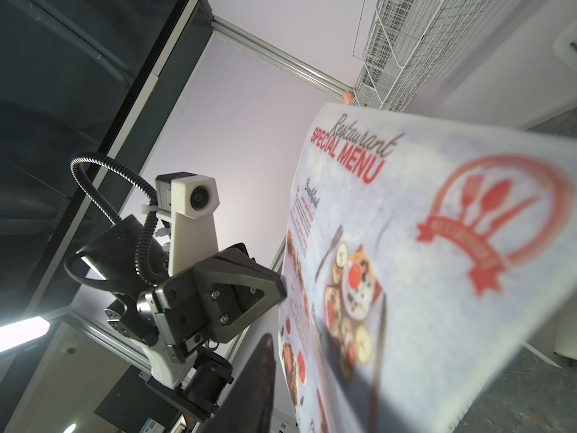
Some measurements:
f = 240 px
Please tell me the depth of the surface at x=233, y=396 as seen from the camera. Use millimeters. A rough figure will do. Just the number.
66
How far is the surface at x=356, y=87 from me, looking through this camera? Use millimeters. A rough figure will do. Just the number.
686
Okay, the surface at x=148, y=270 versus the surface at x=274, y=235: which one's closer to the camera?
surface at x=148, y=270
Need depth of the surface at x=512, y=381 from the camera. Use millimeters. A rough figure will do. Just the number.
299
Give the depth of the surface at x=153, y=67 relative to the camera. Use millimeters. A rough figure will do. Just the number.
1814
